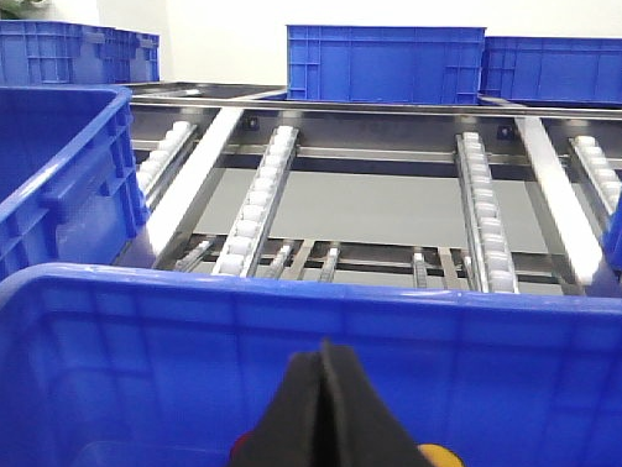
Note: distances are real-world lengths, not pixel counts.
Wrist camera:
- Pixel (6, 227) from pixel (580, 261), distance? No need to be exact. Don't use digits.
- Fifty-five centimetres
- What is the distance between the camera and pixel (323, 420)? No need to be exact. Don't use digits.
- Nine centimetres
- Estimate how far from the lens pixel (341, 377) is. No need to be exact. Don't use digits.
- Ten centimetres
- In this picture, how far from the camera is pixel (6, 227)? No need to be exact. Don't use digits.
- Forty-six centimetres
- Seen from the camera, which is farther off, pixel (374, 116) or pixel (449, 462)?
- Pixel (374, 116)
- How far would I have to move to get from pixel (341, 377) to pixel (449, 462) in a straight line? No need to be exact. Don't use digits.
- Twenty-nine centimetres
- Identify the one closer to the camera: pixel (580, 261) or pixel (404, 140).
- Pixel (580, 261)
